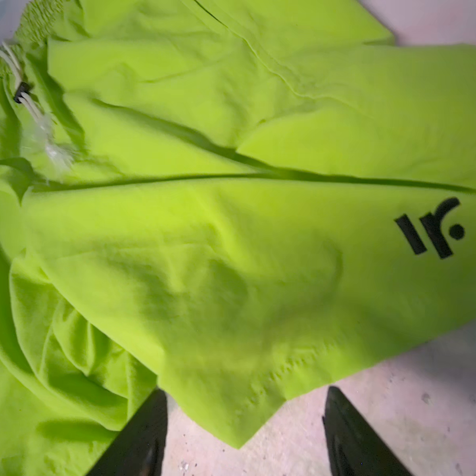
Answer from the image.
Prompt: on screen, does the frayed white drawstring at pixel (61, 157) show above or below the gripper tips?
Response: Above.

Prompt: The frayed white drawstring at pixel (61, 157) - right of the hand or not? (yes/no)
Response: No.

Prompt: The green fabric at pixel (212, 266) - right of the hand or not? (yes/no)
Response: No.

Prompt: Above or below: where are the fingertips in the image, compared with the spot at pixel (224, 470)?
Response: Above.

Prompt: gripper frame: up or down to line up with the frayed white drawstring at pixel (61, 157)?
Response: Up.

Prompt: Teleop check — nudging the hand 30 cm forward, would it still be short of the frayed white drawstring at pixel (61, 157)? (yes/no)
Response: No.

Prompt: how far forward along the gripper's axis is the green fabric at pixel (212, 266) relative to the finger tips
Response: 3.6 in.

